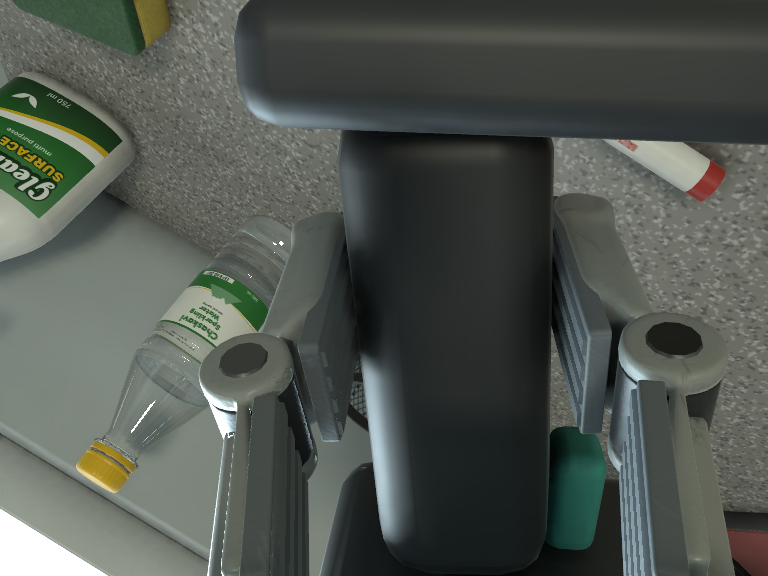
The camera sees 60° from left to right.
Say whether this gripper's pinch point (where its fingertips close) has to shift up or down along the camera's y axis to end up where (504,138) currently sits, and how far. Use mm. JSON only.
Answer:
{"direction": "up", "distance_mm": 25}

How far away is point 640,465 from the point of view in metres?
0.084

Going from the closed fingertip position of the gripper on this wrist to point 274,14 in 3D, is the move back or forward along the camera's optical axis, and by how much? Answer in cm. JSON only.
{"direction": "back", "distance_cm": 4.5}

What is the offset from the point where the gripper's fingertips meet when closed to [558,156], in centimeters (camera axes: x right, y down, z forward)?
(7.4, -6.7, 19.8)

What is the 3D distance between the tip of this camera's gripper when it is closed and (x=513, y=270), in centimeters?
2.0

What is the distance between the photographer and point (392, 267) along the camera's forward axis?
0.120 meters

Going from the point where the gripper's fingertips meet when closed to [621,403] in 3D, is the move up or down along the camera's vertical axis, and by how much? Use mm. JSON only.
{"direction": "down", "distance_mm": 18}

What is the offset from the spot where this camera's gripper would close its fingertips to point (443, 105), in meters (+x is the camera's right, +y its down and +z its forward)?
(-0.006, -0.026, -0.043)

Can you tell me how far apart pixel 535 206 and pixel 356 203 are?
3.2 centimetres

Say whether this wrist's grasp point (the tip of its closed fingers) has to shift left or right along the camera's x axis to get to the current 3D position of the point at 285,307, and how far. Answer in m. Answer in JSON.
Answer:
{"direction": "left", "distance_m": 0.031}

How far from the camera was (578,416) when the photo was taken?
0.375 feet

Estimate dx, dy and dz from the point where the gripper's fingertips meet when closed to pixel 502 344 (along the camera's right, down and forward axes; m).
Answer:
(0.008, 0.010, -0.012)

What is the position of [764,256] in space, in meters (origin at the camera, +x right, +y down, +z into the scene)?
(0.185, -0.015, 0.321)

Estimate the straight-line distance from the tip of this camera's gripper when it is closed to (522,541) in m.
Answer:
0.058

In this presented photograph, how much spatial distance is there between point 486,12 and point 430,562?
0.379 feet

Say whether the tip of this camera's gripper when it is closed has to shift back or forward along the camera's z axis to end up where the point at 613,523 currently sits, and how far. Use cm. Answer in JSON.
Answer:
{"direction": "forward", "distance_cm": 3.1}

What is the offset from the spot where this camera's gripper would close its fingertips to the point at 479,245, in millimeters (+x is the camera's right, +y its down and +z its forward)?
(3, -8, -20)

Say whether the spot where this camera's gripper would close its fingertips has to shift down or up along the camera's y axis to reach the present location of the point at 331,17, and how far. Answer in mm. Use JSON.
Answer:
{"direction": "up", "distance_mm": 37}

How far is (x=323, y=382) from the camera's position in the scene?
0.113m

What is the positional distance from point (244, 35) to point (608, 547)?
139 mm
